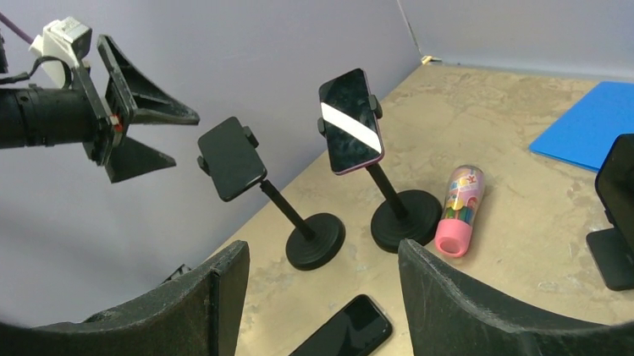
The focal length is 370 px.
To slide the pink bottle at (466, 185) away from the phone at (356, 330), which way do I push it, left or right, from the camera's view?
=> right
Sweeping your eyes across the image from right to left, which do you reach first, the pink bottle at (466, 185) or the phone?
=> the pink bottle
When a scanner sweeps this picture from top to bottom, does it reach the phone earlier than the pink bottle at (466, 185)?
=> no
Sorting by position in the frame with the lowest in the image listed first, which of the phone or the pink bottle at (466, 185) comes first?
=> the phone
